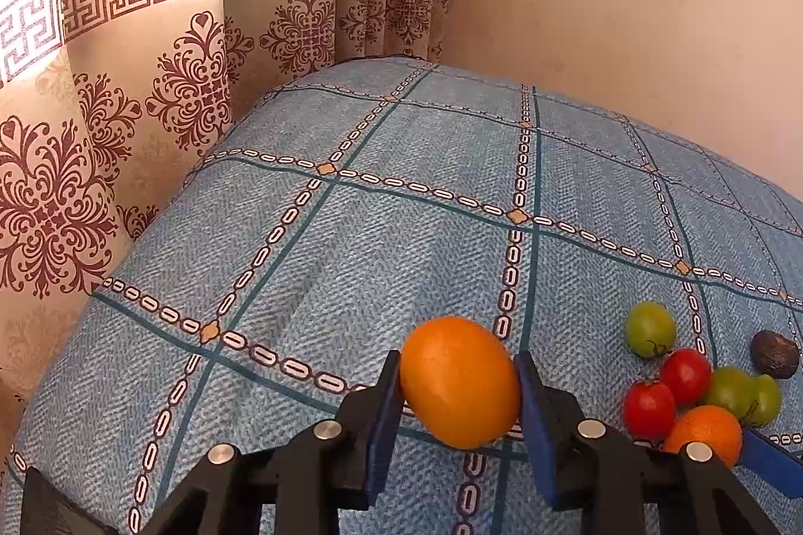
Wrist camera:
Does the smaller oval orange fruit at column 455, row 370 fit in 70 millimetres of space side to side?
Yes.
Where along the depth axis is the blue checked bedspread at column 379, row 197, counting from the camera? Use millimeters.
It's about 213 millimetres away.
depth of the smaller oval orange fruit at column 455, row 370
Use millimeters.
Somewhere near 102 millimetres.
